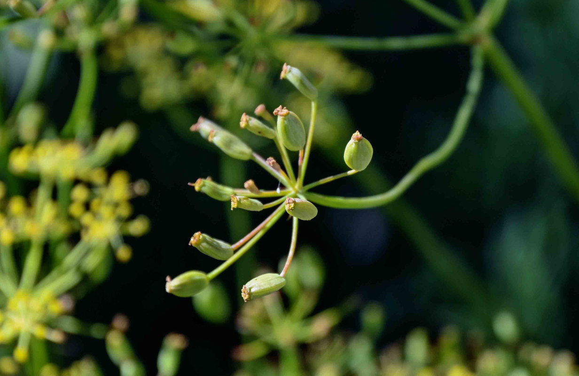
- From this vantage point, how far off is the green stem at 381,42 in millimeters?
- 152 mm
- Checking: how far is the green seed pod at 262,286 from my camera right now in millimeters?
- 114 mm
